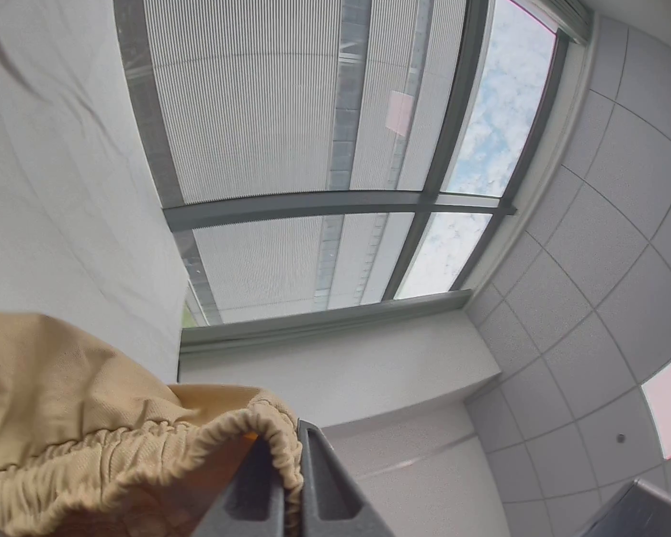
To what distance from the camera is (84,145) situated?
0.42 m

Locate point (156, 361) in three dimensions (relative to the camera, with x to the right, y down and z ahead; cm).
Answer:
(-66.5, 34.7, 73.7)

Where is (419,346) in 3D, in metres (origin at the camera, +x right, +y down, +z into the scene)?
(0.805, 0.707, 2.261)

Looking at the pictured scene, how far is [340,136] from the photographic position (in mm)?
1280

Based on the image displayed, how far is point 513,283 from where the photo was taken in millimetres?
2146

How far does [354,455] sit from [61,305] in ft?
8.23

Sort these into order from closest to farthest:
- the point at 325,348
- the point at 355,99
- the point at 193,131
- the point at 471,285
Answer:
1. the point at 193,131
2. the point at 355,99
3. the point at 325,348
4. the point at 471,285

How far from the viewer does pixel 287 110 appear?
1.08 m

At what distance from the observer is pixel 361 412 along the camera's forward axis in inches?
68.21

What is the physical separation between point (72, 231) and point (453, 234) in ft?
7.77

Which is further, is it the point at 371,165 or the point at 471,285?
the point at 471,285

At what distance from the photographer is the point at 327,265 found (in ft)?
5.94

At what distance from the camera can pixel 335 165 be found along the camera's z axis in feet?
4.60

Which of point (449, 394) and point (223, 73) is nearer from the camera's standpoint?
point (223, 73)

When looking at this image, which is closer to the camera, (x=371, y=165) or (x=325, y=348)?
(x=371, y=165)

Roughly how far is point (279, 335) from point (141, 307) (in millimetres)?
1303

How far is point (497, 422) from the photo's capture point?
87.53 inches

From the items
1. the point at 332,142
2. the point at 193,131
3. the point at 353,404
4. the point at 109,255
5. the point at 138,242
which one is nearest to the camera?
the point at 109,255

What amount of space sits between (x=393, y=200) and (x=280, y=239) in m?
0.76

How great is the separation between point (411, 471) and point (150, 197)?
304.7 centimetres

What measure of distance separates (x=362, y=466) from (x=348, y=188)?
93.73 inches

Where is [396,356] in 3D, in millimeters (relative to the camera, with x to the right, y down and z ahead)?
(556, 762, 2126)

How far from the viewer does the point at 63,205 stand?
0.34 meters
